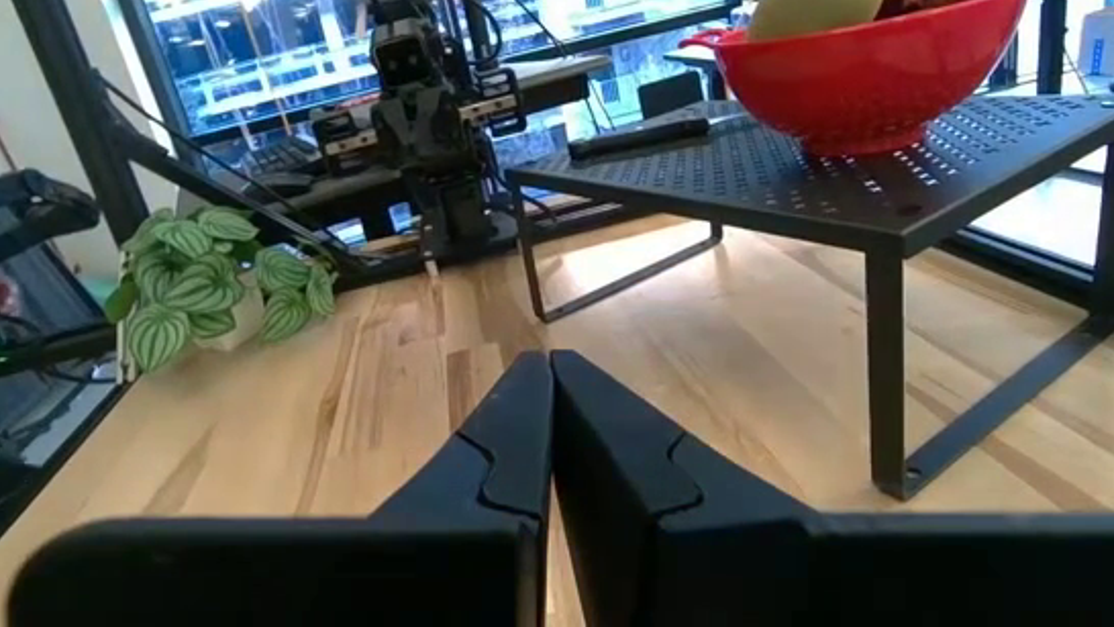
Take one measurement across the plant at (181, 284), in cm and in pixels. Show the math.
True span ~ 18.6 cm
Endpoints: (107, 302), (300, 256)
Span in pixels = sqrt((300 - 107)**2 + (302 - 256)**2) = 198 px
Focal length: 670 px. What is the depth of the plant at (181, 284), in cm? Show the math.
Depth = focal length * true span / span in pixels = 670 * 18.6 / 198 = 62.9 cm
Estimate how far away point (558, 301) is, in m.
0.61
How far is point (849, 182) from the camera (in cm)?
32.7
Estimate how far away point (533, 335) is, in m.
0.56
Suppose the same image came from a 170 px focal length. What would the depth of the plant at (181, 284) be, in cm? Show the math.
Depth = focal length * true span / span in pixels = 170 * 18.6 / 198 = 16.0 cm
